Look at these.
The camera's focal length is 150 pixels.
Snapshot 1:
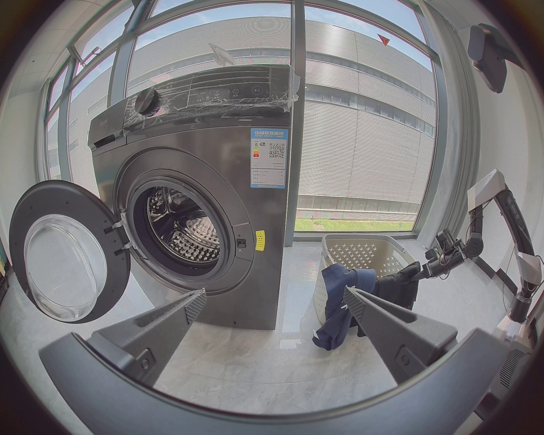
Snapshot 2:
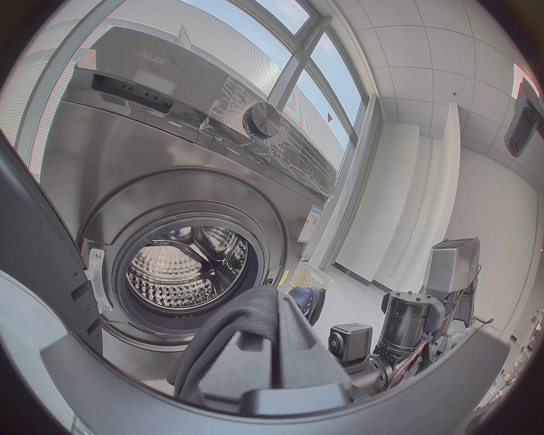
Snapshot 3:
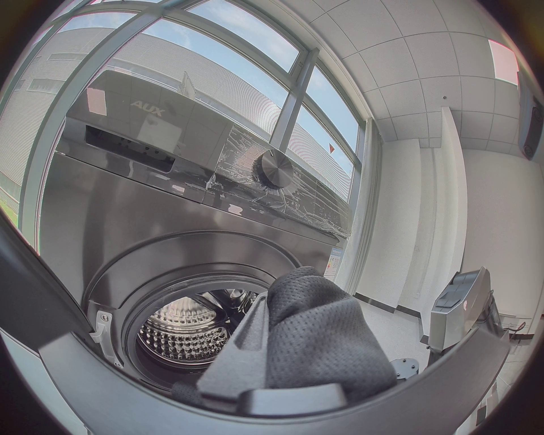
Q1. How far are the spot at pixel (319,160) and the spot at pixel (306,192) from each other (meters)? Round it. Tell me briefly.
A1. 1.39m or so.

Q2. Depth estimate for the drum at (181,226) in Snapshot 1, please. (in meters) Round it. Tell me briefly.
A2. The camera is 0.65m from the drum at (181,226) in Snapshot 1.

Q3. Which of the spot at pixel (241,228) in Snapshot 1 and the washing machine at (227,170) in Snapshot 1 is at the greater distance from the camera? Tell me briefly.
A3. The spot at pixel (241,228) in Snapshot 1 is deeper.

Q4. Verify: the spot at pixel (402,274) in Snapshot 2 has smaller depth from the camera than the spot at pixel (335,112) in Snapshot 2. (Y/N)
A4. N

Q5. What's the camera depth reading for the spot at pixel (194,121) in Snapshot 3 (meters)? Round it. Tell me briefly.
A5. Around 0.15m.

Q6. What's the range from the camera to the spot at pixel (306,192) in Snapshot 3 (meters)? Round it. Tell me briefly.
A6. Roughly 0.26m.

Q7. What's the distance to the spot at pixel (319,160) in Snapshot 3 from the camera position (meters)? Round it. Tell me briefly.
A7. About 1.46m.

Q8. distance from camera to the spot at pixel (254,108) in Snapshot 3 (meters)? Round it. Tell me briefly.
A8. 0.99m, roughly.

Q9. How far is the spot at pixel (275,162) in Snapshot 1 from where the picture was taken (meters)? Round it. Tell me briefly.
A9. Around 0.26m.

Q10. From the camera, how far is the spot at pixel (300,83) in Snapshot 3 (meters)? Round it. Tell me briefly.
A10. Around 1.07m.

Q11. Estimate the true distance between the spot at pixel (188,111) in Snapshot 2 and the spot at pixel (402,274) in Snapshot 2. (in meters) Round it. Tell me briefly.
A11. ~2.85m

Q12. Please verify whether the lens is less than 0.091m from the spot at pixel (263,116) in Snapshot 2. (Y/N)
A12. N

